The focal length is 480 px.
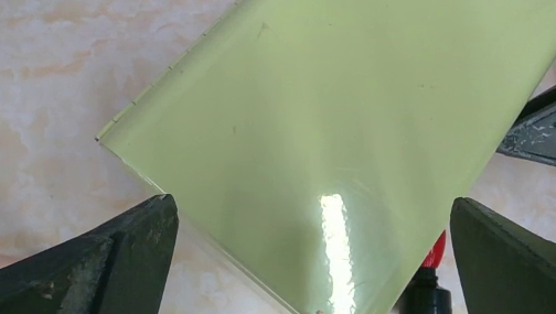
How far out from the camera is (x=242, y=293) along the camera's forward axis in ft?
1.251

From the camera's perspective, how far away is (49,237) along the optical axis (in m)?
0.379

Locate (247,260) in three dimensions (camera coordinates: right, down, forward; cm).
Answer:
(-1.2, 4.4, 20.3)

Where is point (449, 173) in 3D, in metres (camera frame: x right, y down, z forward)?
(0.085, 0.008, 0.232)

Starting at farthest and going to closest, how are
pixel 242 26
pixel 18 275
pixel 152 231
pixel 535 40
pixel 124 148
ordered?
pixel 535 40 → pixel 242 26 → pixel 124 148 → pixel 152 231 → pixel 18 275

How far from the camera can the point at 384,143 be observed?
0.226 metres

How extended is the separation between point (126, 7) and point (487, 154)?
343 mm

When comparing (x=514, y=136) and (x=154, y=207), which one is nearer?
(x=154, y=207)

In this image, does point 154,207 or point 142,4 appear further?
point 142,4

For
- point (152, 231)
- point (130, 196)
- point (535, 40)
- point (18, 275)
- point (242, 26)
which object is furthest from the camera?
point (130, 196)

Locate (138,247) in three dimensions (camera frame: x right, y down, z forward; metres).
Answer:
(-0.034, 0.022, 0.121)

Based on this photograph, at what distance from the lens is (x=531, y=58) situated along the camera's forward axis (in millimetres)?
254

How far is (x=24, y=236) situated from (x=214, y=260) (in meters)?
0.145

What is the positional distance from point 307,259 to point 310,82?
0.267 feet

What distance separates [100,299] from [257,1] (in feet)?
0.534

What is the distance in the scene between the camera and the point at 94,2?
0.435m

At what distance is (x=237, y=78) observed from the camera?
21.5cm

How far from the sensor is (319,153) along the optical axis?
218 millimetres

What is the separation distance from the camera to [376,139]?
0.740 ft

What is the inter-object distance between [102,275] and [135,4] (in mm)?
386

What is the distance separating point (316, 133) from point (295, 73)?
30mm

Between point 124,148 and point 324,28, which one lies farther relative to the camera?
point 324,28

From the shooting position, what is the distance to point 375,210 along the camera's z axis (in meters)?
0.219
